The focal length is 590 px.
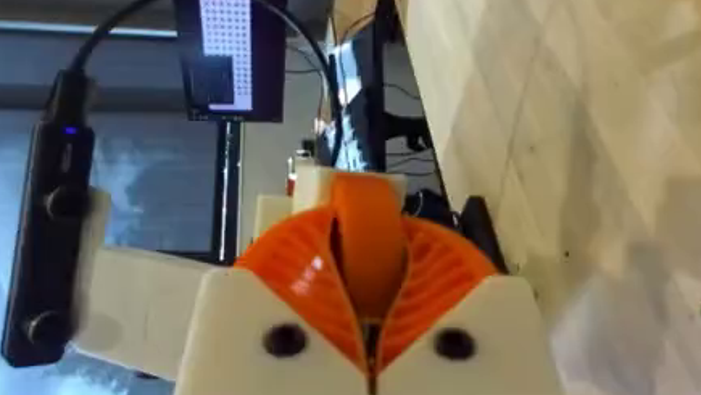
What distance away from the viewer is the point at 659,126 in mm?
281

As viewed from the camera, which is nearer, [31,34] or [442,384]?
[442,384]

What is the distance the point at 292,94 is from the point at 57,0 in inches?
44.75

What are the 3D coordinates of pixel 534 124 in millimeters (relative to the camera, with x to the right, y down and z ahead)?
(128, -51, 408)

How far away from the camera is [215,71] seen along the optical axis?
1.956m

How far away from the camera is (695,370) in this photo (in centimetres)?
25.8

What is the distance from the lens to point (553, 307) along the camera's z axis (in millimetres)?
378

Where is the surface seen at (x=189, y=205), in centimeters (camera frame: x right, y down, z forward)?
(-72.3, 3.5, 265.6)

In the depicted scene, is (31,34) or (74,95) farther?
(31,34)

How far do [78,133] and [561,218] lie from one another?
0.930 feet

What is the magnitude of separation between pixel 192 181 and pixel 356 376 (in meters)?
2.674

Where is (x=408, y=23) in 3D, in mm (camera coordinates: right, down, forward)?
(73, -218, 733)

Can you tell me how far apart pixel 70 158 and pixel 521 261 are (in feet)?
0.980

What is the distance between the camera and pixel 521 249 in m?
0.423

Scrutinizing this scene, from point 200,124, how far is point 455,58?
94.67 inches

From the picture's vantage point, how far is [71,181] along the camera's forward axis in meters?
0.298

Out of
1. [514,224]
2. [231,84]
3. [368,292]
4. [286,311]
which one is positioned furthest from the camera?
[231,84]

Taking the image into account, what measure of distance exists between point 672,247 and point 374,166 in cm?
54.2

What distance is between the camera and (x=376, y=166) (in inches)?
31.31

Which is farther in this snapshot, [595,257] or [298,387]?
[595,257]

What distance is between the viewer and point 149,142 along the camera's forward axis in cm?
272.4

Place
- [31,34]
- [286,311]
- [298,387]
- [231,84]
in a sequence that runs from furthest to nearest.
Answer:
1. [31,34]
2. [231,84]
3. [286,311]
4. [298,387]

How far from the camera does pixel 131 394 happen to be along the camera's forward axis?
224.6cm
